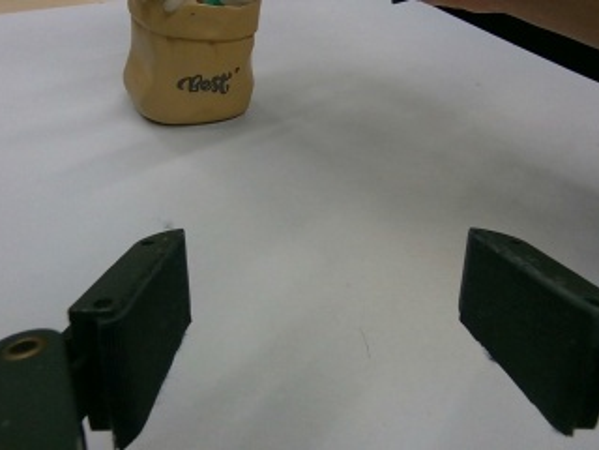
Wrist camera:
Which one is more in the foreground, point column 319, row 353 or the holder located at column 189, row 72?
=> point column 319, row 353
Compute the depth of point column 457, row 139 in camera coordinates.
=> around 32.1 centimeters
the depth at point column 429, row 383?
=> around 17.3 centimeters
